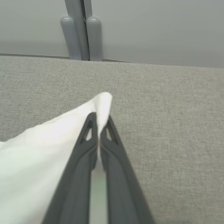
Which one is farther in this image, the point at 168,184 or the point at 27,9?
the point at 27,9

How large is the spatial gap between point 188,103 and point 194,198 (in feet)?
0.330

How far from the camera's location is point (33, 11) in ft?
1.411

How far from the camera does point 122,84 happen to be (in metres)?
0.222

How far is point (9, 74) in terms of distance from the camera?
0.229 metres

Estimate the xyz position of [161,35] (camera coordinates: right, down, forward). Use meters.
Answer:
(0.132, -0.204, 0.471)

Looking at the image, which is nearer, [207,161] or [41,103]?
[207,161]

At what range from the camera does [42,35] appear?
19.72 inches

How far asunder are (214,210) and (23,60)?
28.3 cm

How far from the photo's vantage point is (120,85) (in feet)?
0.723

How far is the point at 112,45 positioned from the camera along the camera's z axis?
515 mm

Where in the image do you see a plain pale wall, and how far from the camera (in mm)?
(195, 16), 413 mm

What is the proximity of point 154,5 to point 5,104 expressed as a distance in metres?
0.378

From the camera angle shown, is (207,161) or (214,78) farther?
(214,78)

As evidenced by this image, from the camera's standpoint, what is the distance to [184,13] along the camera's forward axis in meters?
0.408

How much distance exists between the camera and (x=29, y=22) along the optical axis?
463 mm

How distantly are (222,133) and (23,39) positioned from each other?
1.852ft

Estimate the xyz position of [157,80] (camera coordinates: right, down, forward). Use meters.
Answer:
(0.058, -0.041, 0.228)
